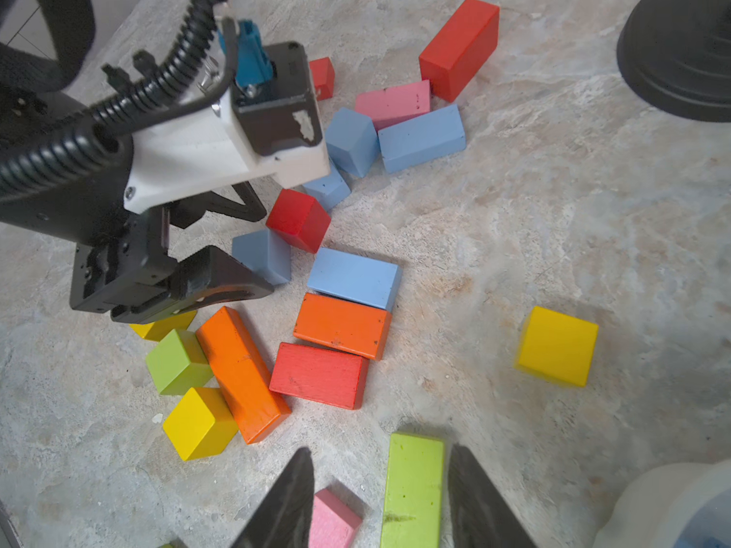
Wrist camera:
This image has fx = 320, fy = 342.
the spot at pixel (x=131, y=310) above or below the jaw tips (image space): above
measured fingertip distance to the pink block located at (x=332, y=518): 11.7 centimeters
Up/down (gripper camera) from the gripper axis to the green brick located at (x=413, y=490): down
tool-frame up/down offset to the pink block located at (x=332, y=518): 10.5 centimeters down
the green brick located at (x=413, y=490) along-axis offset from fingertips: 4.6 centimeters
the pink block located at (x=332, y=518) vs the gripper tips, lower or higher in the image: lower
